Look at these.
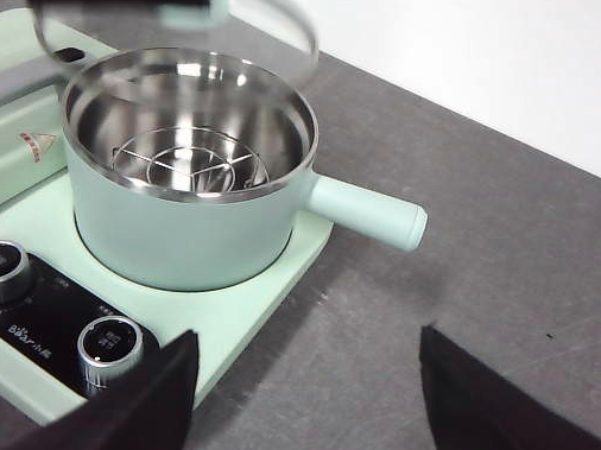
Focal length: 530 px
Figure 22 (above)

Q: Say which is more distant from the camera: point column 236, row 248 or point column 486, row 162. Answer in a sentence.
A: The farther one is point column 486, row 162.
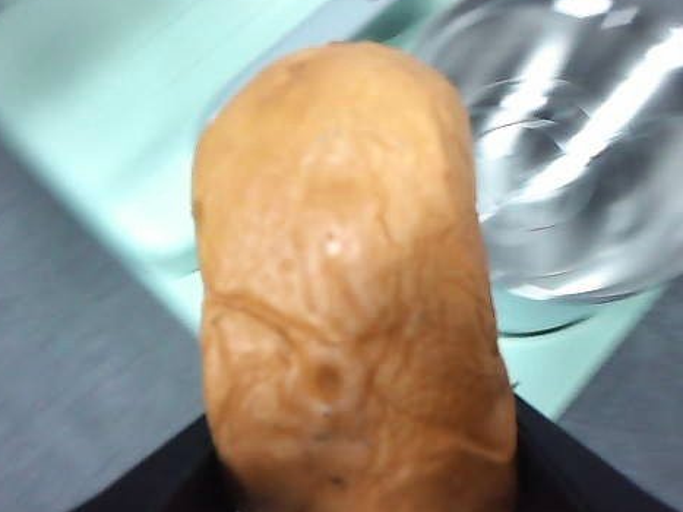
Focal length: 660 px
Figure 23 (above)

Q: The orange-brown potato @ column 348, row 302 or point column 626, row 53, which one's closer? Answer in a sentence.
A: The orange-brown potato @ column 348, row 302 is the nearer one.
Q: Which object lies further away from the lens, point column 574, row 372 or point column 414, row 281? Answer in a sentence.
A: Point column 574, row 372 is the more distant one.
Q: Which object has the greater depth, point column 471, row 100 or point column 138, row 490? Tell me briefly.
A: Point column 471, row 100, I'd say.
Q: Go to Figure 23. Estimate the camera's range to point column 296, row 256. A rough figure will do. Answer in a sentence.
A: It's roughly 0.09 m from the lens.
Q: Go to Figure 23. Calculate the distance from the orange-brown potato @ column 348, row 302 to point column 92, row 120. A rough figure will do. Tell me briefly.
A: Approximately 0.28 m.
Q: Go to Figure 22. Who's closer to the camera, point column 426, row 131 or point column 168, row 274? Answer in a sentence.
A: That would be point column 168, row 274.
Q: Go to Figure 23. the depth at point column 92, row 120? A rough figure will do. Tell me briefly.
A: Approximately 0.33 m.
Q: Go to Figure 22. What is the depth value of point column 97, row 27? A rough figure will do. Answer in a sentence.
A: The camera is 0.66 m from point column 97, row 27.
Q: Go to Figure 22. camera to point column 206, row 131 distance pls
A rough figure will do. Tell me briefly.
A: Around 0.39 m.
